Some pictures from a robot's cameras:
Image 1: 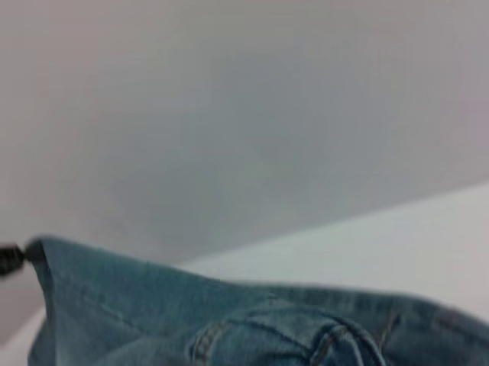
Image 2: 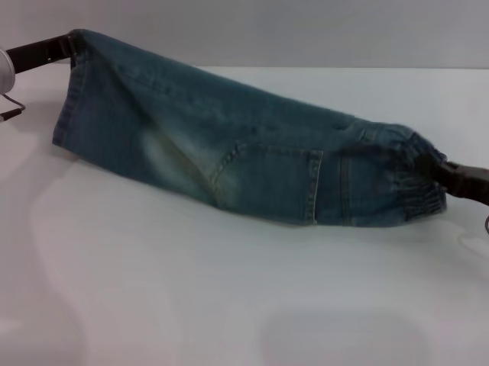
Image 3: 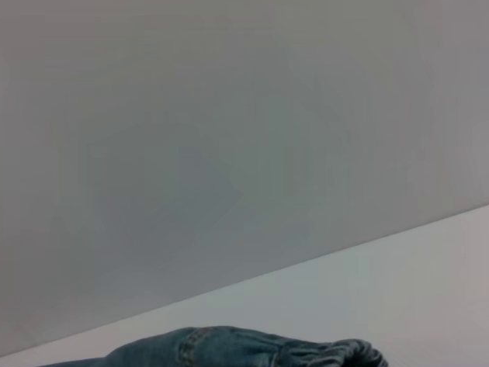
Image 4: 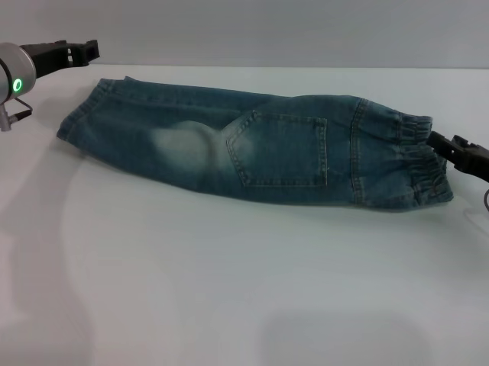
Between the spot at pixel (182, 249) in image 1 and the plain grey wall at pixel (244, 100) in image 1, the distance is 10.2 inches.
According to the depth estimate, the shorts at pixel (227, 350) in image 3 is 9.9 inches from the camera.
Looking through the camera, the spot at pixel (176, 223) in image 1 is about 23.3 inches away.
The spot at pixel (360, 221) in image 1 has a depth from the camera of 18.3 inches.
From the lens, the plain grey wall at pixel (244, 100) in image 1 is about 17.3 inches away.
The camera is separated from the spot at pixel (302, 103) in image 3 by 13.5 inches.
